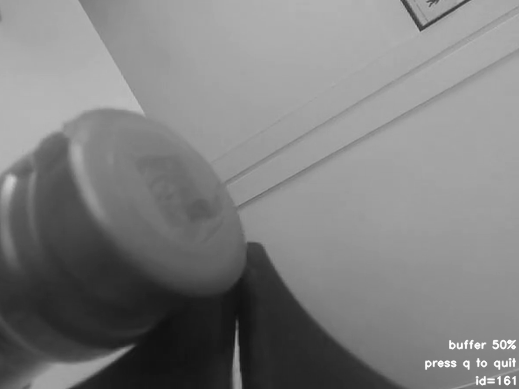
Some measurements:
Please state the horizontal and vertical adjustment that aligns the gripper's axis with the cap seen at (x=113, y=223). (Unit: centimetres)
2.0 cm to the left / 3.8 cm up

